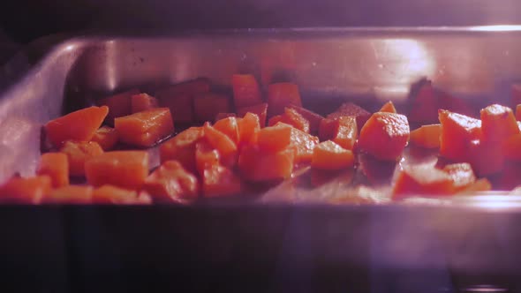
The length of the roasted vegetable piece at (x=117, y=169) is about 0.028 m.
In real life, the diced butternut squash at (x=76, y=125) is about 0.033 m long.
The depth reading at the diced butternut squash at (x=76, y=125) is 0.406 m.
